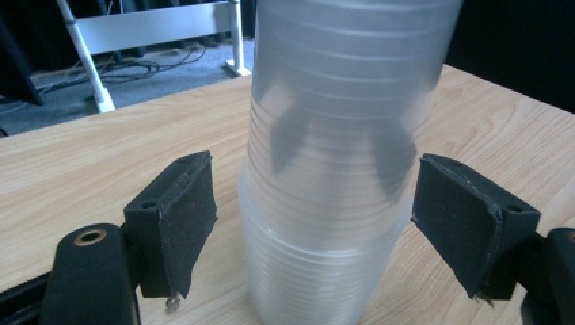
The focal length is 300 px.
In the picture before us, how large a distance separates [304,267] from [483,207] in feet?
0.23

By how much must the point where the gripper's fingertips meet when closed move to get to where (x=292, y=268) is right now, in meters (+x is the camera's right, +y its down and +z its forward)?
(-0.008, 0.036, 0.008)

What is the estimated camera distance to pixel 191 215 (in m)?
0.08

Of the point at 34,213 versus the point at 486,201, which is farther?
the point at 34,213

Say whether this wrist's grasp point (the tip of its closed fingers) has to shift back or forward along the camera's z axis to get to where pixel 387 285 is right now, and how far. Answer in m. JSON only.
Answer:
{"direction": "forward", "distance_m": 0.072}

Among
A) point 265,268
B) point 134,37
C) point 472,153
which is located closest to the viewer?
point 265,268

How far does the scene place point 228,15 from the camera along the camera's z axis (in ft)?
5.11

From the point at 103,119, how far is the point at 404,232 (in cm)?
31.8

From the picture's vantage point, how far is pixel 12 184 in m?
0.24

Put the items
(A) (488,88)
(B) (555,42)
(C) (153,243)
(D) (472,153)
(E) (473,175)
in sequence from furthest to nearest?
(B) (555,42), (A) (488,88), (D) (472,153), (E) (473,175), (C) (153,243)

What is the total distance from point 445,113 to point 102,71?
6.418 feet

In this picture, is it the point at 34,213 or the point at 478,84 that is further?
the point at 478,84

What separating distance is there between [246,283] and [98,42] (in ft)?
5.02

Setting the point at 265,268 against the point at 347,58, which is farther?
the point at 265,268

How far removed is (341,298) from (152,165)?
204 mm

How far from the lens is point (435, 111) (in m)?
0.35

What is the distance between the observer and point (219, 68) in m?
1.82

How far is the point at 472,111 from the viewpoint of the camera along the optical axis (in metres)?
0.36

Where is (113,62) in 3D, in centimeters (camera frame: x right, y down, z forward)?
(-106.9, -61.4, 179.3)

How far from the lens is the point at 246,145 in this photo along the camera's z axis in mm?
290

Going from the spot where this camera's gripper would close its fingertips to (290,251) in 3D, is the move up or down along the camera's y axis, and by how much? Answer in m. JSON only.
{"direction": "down", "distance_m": 0.027}

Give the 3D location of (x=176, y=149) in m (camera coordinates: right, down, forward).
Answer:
(-0.106, -0.013, 0.281)

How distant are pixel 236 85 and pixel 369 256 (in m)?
0.31

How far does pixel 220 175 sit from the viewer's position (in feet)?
0.84

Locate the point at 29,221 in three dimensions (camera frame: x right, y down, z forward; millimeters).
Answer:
(-188, 43, 213)

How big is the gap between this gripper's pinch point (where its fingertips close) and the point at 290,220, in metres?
0.02

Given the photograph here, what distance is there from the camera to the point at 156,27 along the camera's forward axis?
1410 mm
